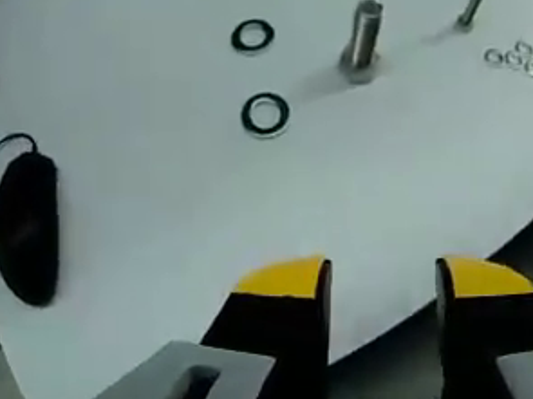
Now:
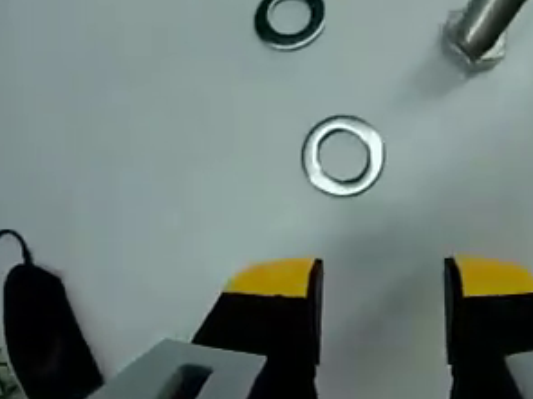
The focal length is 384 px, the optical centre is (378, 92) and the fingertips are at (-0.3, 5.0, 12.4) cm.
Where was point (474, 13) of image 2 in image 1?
[354, 43]
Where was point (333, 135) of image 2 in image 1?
[261, 104]
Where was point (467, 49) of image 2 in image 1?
[352, 68]
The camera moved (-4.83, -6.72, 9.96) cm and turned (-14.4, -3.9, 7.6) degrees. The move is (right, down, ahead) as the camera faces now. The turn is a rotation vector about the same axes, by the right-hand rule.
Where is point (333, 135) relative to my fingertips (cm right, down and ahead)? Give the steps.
Same point in image 1: (261, 104)
Lens distortion: small
With the camera's turn undone = (261, 104) rotated by (14.4, 3.9, -7.6) degrees = (283, 21)
Parallax in y = 21 − 135 = -114 px
Pixels from centre = 21 − 92 = -71 px
Depth = (focal length × move down − pixels from centre × move ahead) / parallax = (384 × (-6.72) − (-71) × 9.96) / (-114) = (-2580.48 − (-707.16)) / (-114) = -1873.32 / (-114) = 16.4 cm
Right of the camera = (x − centre x) × depth / focal length = (333 − 378) × 16.4 / 384 = -1.9 cm
Down from the camera = (y − centre y) × depth / focal length = (135 − 92) × 16.4 / 384 = 1.8 cm
Offset = (right, down, depth) − fingertips = (-1.9, 1.8, 16.4) − (-0.3, 5.0, 12.4) = (-1.6, -3.2, 4.0) cm
If I closed now, would that point be between the fingertips? no
